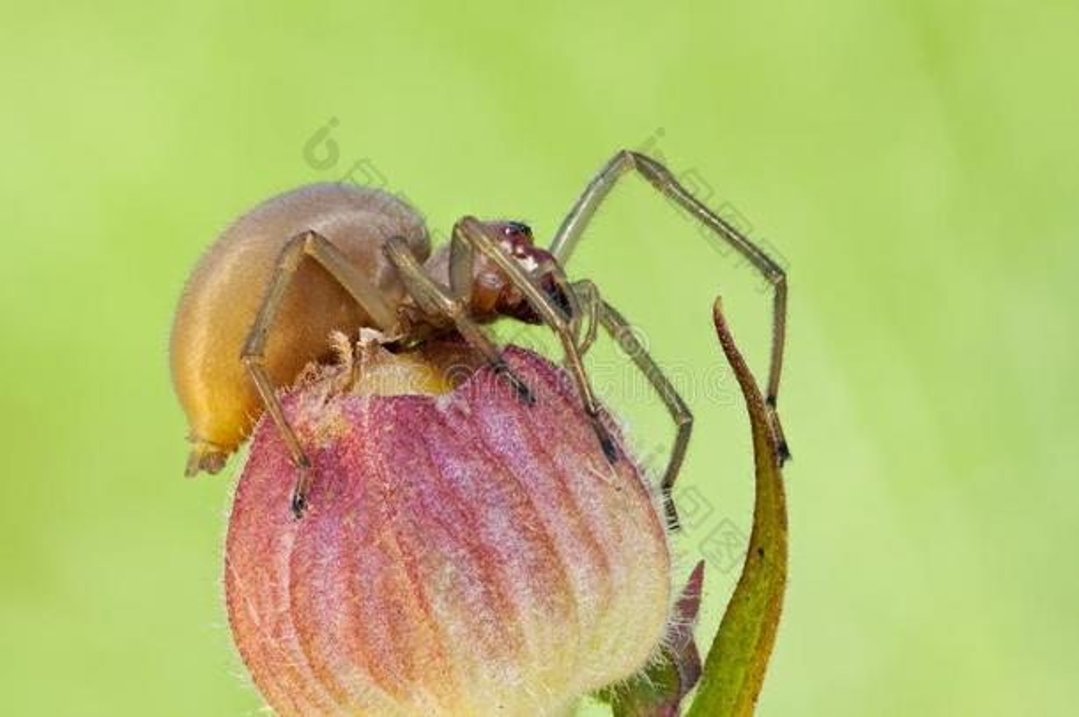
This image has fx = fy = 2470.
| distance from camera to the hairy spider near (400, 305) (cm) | 8.2 |
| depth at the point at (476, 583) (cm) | 7.4 |
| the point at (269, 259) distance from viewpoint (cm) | 8.0 |
